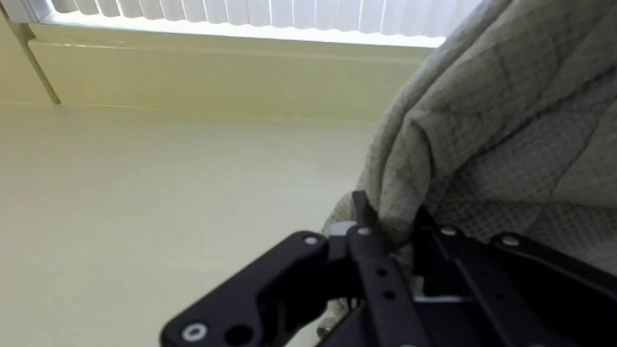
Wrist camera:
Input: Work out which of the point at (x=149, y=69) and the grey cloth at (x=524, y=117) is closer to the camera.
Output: The grey cloth at (x=524, y=117).
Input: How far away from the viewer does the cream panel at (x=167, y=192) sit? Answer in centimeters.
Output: Approx. 34.0 cm.
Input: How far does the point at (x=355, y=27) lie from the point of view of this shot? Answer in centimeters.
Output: Approx. 35.4 cm.
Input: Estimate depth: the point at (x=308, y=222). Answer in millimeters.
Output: Approx. 318 mm.
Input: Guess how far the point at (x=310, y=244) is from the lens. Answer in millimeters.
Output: Approx. 116 mm.
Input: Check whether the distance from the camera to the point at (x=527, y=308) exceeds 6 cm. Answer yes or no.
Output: Yes.
